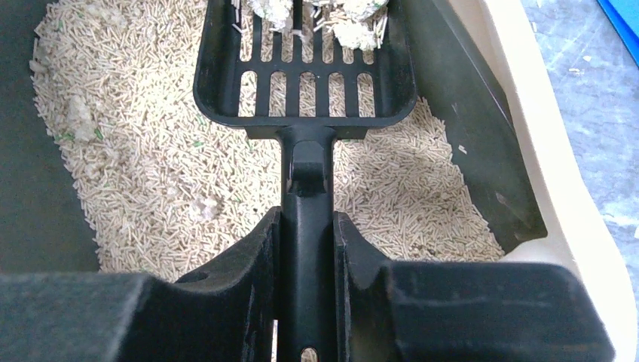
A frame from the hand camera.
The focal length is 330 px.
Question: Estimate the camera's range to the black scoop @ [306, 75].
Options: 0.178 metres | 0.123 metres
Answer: 0.178 metres

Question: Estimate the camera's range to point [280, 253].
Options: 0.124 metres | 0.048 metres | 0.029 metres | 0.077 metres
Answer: 0.124 metres

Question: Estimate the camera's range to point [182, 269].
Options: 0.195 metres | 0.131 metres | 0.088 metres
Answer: 0.195 metres

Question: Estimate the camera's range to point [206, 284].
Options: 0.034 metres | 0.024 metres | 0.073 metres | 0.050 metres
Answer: 0.073 metres

